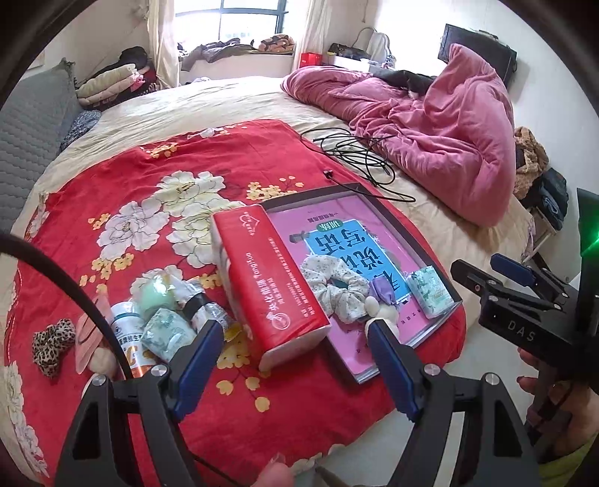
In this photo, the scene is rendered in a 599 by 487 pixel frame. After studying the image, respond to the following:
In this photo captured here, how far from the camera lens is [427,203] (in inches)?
19.55

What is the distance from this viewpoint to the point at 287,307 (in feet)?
0.685

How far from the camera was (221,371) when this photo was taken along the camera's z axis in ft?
0.772

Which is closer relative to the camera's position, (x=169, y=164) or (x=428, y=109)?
(x=169, y=164)

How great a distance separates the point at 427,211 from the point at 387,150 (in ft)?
0.780

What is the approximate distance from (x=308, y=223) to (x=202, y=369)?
12.88 inches

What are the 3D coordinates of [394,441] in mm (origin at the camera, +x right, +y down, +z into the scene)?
(301, 554, 502)

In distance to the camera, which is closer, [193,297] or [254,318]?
[254,318]

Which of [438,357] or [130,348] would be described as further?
[438,357]

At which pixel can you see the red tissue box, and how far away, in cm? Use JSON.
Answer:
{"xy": [269, 285], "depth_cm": 22.0}

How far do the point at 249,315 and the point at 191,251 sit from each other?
0.585ft

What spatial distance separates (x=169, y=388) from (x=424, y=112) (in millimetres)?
830

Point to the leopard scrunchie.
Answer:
[50,347]

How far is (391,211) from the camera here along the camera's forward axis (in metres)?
0.425

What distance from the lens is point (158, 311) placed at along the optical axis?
8.86 inches

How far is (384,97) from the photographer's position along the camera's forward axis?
2.279ft

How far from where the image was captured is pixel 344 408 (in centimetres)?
22.4

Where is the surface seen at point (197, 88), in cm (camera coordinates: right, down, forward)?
(-63.0, -109.1, 103.4)

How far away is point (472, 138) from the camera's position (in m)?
0.372
